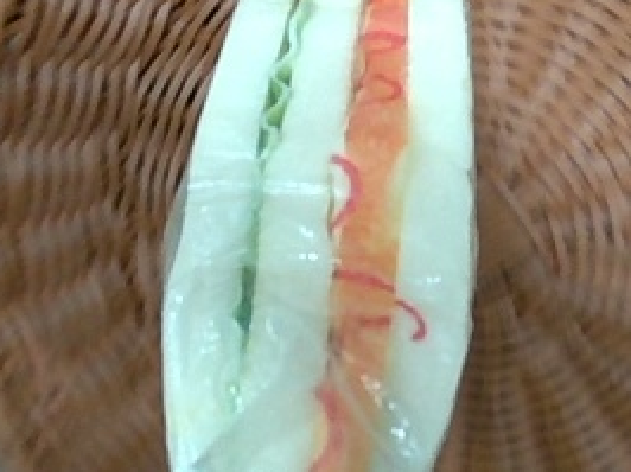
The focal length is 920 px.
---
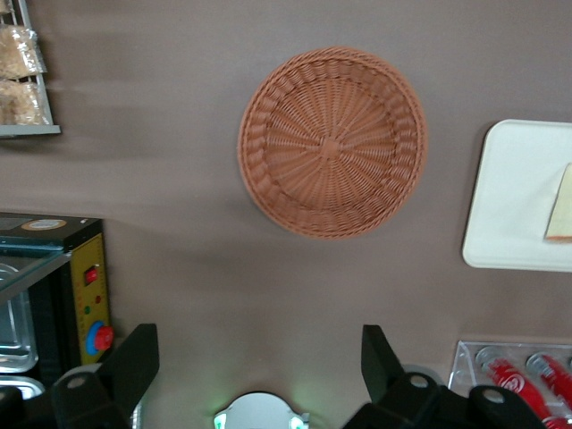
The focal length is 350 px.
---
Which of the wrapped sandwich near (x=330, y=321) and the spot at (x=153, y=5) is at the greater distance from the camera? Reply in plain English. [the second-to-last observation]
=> The spot at (x=153, y=5) lies farther out.
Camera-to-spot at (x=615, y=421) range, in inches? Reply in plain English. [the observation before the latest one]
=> About 10.7 inches.
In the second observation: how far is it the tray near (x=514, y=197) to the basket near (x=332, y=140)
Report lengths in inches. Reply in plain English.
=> Around 13.6 inches, point to point.
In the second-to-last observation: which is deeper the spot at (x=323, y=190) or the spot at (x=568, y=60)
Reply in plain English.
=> That would be the spot at (x=568, y=60).
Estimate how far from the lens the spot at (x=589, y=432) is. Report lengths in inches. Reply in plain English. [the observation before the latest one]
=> About 10.8 inches from the camera.
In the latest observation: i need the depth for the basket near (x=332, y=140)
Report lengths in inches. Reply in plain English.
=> 23.0 inches or so.
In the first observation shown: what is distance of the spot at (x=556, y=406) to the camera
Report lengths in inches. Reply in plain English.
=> It's 10.9 inches away.
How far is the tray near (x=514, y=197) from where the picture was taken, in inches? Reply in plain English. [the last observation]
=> Its depth is about 24.4 inches.
